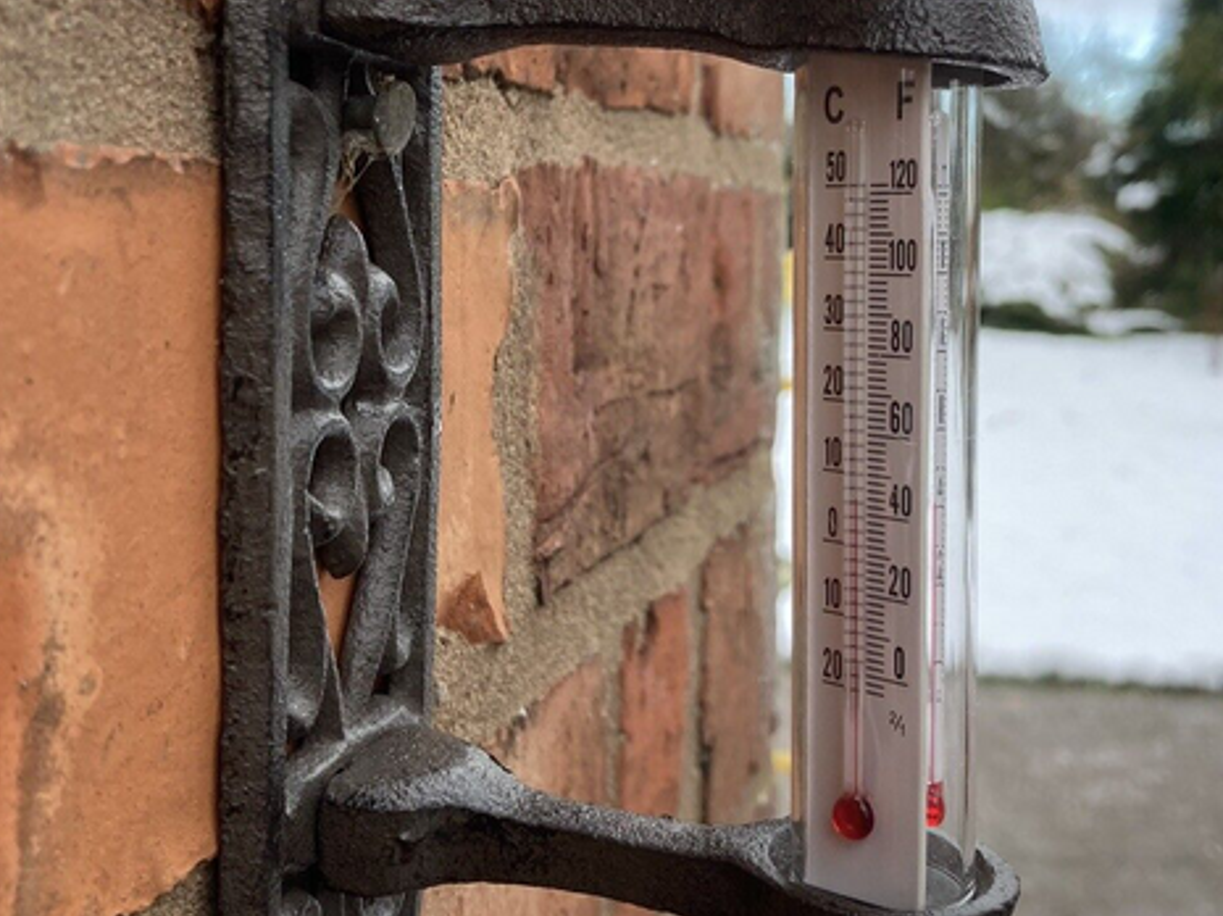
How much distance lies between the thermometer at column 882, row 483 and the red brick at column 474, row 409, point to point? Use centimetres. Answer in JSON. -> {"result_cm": 8.0}
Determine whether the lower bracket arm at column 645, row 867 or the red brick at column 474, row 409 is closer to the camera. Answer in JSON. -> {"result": "lower bracket arm"}
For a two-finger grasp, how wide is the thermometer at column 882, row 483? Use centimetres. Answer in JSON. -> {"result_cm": 2.4}
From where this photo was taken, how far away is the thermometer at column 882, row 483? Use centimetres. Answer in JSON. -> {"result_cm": 32.8}
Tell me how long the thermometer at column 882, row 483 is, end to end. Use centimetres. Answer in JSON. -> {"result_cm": 11.8}
